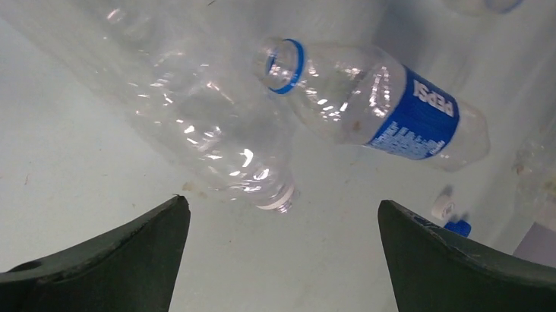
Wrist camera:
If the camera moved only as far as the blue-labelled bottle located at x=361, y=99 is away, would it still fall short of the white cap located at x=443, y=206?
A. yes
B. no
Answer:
A
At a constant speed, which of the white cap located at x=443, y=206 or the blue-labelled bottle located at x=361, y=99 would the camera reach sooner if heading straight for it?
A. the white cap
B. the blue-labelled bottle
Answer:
B
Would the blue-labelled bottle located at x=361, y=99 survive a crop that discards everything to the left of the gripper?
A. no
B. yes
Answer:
B
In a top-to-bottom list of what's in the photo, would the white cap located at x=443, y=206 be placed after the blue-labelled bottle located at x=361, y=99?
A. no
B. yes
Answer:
B
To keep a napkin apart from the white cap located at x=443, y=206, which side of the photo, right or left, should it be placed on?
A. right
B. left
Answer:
B
